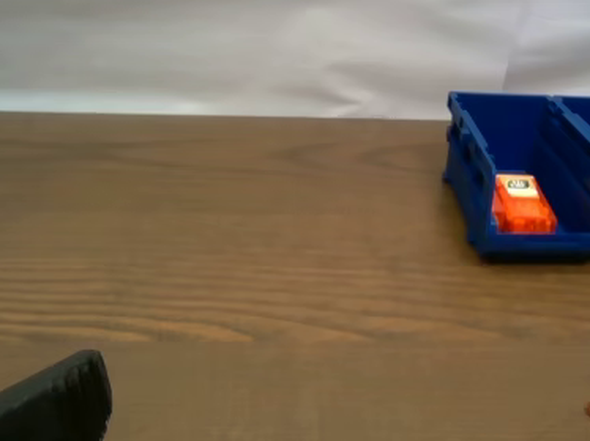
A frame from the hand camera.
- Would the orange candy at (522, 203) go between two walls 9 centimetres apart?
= yes
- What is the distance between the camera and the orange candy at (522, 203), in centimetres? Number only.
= 40.1
